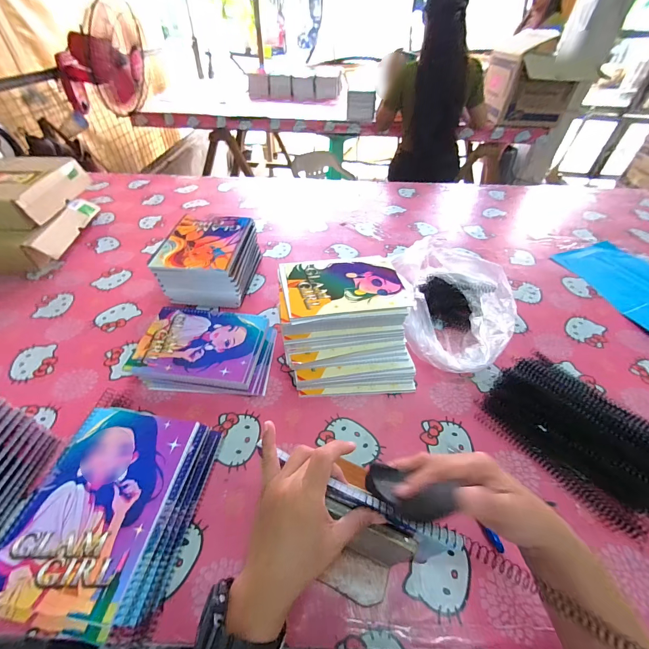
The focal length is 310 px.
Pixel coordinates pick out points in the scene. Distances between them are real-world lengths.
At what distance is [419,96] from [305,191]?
2.702ft

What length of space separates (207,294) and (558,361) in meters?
0.68

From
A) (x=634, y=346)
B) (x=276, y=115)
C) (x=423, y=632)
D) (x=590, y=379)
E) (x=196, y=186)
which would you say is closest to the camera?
(x=423, y=632)

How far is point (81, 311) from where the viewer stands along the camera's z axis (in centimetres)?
63.7

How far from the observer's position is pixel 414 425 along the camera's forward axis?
0.48m

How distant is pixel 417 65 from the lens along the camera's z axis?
54.02 inches

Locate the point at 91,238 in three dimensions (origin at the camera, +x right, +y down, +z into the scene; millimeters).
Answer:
(-635, -234, 823)

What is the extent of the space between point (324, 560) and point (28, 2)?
252.7 centimetres

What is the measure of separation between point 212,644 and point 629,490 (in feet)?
1.68

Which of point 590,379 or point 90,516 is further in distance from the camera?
point 590,379

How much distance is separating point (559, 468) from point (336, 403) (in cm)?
32.4

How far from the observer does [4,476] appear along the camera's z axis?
1.214ft

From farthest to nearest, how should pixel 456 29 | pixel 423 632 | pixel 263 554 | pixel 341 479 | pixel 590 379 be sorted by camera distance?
pixel 456 29, pixel 590 379, pixel 423 632, pixel 341 479, pixel 263 554

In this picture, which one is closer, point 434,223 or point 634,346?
point 634,346

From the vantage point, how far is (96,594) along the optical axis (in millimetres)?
285

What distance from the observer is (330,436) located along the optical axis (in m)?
0.47

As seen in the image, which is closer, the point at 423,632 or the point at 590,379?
the point at 423,632

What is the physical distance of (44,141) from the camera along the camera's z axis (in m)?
1.31

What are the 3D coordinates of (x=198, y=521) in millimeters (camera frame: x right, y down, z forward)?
(-161, 250, 384)

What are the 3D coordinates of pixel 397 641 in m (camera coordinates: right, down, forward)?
(0.075, 0.329, 0.320)

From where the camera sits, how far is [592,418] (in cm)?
44.2

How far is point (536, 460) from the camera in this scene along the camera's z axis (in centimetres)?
44.8

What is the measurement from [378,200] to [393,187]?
0.15 meters
